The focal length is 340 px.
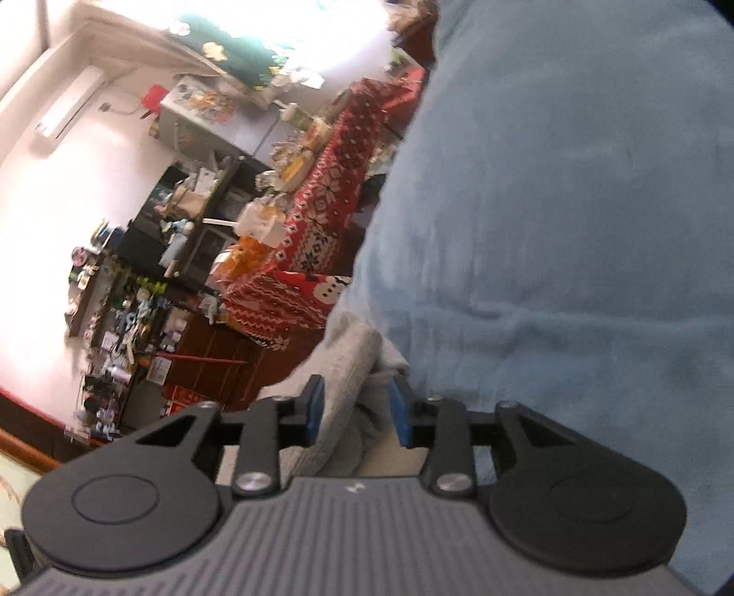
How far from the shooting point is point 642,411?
8.9cm

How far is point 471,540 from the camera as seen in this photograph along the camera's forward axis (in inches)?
1.71

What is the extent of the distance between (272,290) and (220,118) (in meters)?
2.078

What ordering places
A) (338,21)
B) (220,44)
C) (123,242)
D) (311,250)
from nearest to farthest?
(311,250)
(338,21)
(220,44)
(123,242)

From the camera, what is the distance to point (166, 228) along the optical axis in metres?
2.444

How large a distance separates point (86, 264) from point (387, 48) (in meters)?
2.831

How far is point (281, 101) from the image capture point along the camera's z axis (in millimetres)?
2398

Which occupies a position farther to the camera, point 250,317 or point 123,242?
point 123,242

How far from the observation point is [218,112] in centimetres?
234.3

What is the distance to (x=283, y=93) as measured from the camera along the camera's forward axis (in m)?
2.292

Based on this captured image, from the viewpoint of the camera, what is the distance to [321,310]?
3.658ft

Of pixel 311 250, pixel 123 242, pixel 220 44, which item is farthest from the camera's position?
pixel 123 242

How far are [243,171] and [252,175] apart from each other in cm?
8.1

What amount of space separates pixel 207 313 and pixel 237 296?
1354mm

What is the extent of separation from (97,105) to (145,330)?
2467 mm

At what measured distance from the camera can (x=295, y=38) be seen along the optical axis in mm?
1707

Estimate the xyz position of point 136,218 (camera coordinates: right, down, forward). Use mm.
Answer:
(-1908, -728, 2462)

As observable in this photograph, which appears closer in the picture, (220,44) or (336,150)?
(336,150)

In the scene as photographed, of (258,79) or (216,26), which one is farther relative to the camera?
(258,79)

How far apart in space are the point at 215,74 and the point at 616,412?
305.0cm

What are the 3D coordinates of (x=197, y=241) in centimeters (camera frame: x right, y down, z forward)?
(-127.6, -49.1, 249.3)

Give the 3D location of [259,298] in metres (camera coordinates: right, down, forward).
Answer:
(-0.380, -0.016, 1.299)

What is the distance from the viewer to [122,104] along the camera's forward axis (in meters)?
2.441
